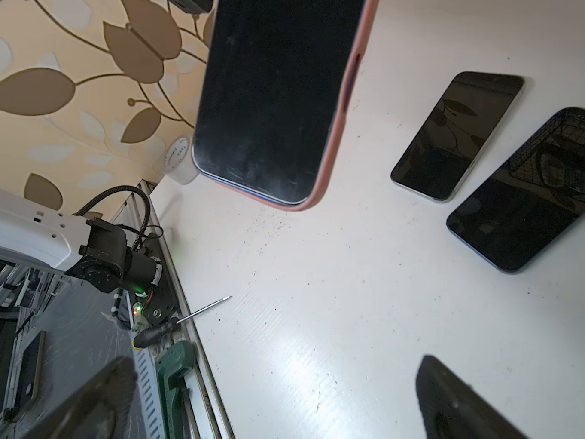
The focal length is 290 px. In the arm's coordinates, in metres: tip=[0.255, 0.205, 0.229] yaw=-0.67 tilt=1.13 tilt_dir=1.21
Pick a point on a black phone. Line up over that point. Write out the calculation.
Black phone: pixel (278, 74)
Where the gripper would land: (408, 393)
Error right in the image ~ 0.020 m, after correcting for the viewing angle (in raw pixels, the point is left of the landing spot)
Error up in the image ~ 0.104 m
Image right, in the arm's axes = (cos(yaw), sin(yaw)) = (cos(-0.67), sin(-0.67)) = (0.784, -0.621)
Image up, in the arm's axes = (-sin(yaw), cos(yaw)) = (0.621, 0.784)
Move = error right * image right + error up * image up = 0.020 * (0.784, -0.621) + 0.104 * (0.621, 0.784) = (0.080, 0.069) m
Goal = tip + move = (0.255, 0.205) + (0.080, 0.069) = (0.335, 0.274) m
Distance to move = sqrt(0.080**2 + 0.069**2) = 0.106 m
Lined up already (within 0.02 m)? 0.106 >= 0.02, so no
